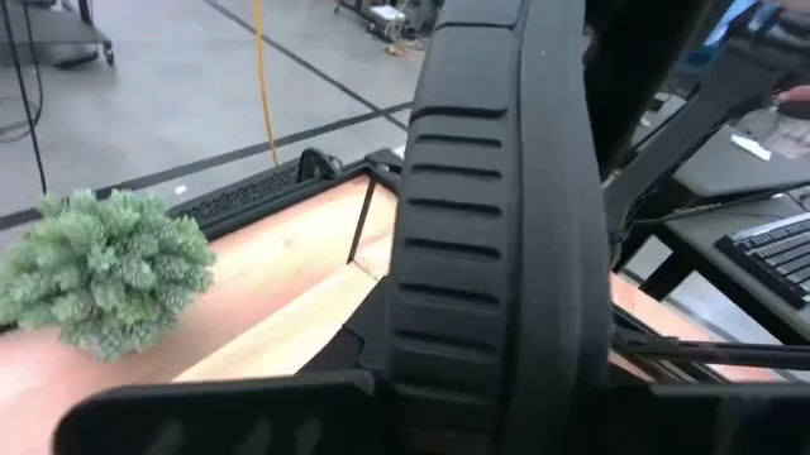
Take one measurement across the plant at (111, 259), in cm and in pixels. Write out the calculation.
Real size ≈ 12.4 cm
Endpoints: (79, 346), (135, 196)
Apparent size = √((135 − 79)² + (346 − 196)²) = 160 px
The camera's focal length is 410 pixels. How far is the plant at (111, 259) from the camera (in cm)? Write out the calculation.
Depth = focal length × real size / apparent size = 410 × 12.4 / 160 = 31.8 cm
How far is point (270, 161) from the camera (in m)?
2.07
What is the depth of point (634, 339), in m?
0.57
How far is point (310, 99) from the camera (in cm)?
269.1
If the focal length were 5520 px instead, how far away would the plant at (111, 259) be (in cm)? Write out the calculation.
Depth = focal length × real size / apparent size = 5520 × 12.4 / 160 = 427.8 cm
